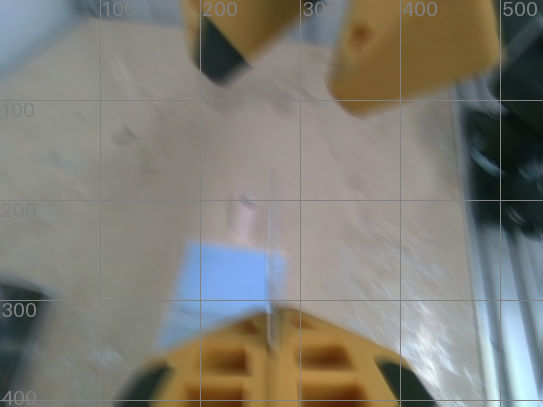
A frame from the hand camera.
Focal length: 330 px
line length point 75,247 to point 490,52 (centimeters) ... 37.4
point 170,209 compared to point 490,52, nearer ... point 490,52
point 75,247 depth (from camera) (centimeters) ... 34.0
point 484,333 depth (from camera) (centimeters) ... 28.5
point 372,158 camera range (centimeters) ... 41.8
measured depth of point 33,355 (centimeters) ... 27.5
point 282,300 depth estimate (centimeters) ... 30.4
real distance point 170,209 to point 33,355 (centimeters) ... 17.7
